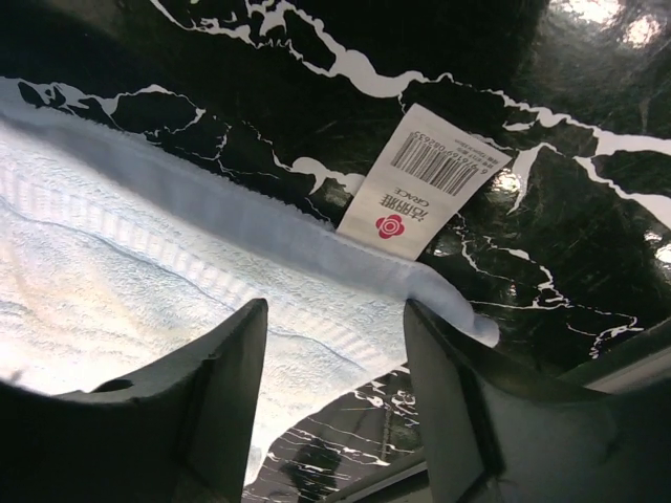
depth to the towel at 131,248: 16.5 centimeters.
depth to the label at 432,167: 11.7 centimeters.
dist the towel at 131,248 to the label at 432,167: 12.3 centimeters.
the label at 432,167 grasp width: 3.0 centimeters.
